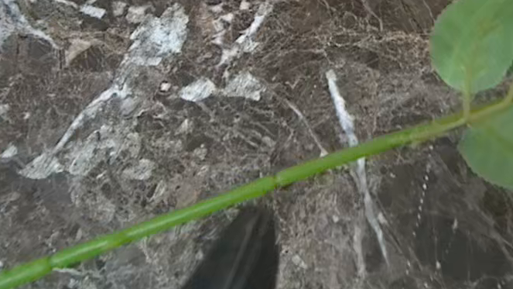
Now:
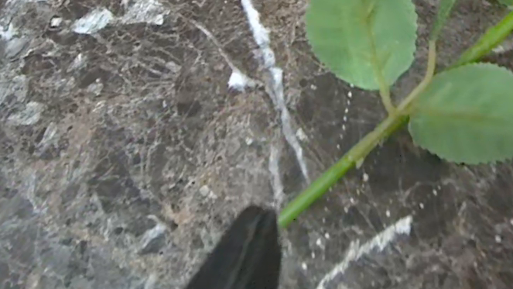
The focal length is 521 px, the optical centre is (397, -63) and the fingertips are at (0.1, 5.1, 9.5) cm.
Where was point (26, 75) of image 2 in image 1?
[139, 133]
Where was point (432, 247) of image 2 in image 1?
out of view
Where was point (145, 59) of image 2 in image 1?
[243, 131]
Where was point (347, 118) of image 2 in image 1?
[421, 208]
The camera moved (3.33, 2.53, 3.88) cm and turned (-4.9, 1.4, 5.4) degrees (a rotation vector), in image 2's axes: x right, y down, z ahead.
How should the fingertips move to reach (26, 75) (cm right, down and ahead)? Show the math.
Same point in image 1: (139, 133)
Lens distortion: small
With the camera's turn undone = (139, 133) rotated by (4.9, -1.4, -5.4) degrees = (148, 109)
Parallax in x = 148 - 26 = 122 px
Pixels from centre = 148 - 397 = -249 px
Depth = (focal length * move right - pixels from centre * move ahead) / parallax = (521 * 3.33 - (-249) * 3.88) / 122 = (1734.93 - (-966.12)) / 122 = 2701.05 / 122 = 22.1 cm
Right of the camera: about -15.8 cm
Down from the camera: about 5.5 cm
From the fingertips = (right, down, depth) - fingertips = (-15.8, 5.5, 22.1) - (0.1, 5.1, 9.5) = (-15.9, 0.4, 12.6) cm
Would closing now pinch that exact spot? no
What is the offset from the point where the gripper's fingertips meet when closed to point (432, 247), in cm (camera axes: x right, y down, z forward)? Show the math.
Same point in image 1: out of view, so can't triangulate
Depth by eye: about 17.0 cm
Right of the camera: about 1.1 cm
Down from the camera: about 9.4 cm
From the fingertips = (right, down, depth) - fingertips = (1.1, 9.4, 17.0) - (0.1, 5.1, 9.5) = (1.0, 4.3, 7.5) cm
Would closing now pinch that exact spot? no
